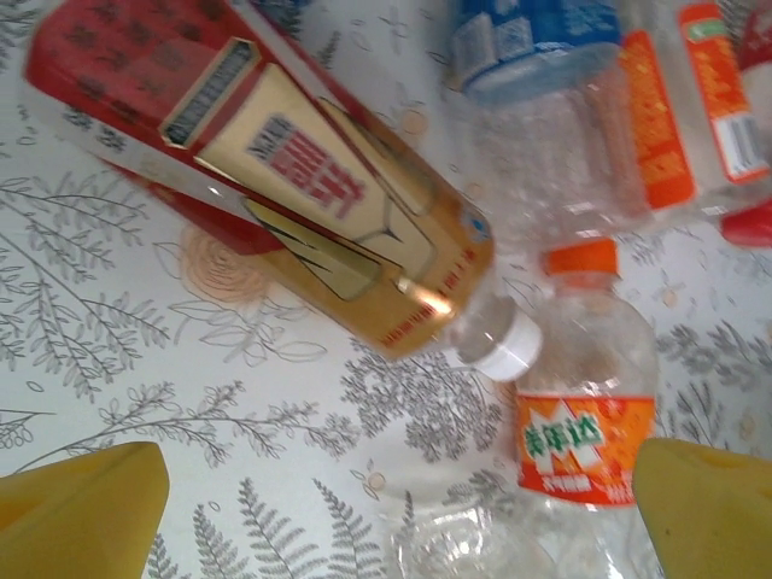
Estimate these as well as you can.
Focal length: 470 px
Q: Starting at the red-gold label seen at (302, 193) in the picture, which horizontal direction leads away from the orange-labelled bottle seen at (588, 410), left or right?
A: left
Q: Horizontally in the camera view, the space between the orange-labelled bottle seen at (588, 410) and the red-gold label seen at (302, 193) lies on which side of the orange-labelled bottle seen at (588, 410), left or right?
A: left
